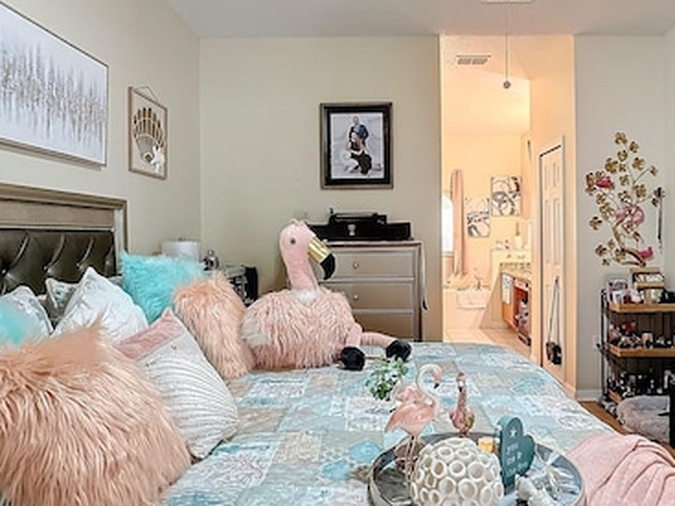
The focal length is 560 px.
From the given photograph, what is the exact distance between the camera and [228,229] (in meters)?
4.16

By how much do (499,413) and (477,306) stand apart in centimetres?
594

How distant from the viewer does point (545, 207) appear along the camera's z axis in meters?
4.93

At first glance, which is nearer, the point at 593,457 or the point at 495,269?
the point at 593,457

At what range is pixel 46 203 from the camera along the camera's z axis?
2133 millimetres

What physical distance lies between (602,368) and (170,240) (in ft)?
10.3

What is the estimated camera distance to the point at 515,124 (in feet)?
22.4

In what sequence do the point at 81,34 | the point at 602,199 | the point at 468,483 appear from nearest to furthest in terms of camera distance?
the point at 468,483
the point at 81,34
the point at 602,199

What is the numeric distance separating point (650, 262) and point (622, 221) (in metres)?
0.35

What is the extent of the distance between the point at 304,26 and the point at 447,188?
14.2 ft

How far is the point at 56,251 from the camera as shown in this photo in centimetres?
216

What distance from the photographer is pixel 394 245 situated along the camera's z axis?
11.6ft

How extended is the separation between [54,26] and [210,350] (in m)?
1.39

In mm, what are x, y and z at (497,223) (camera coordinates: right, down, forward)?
(2221, -414, 7570)

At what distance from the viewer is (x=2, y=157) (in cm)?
198

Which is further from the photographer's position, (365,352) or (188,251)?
(188,251)

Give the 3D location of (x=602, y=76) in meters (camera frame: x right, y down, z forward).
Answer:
(1.92, -1.28, 3.84)

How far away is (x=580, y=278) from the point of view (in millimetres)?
3976

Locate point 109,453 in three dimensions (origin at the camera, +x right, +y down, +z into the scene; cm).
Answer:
(-40, 35, 106)

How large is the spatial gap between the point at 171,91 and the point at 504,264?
499 cm

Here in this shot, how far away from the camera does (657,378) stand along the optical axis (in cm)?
371

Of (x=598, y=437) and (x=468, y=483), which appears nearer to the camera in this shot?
(x=468, y=483)

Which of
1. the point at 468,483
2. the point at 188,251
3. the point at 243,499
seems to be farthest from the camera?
the point at 188,251
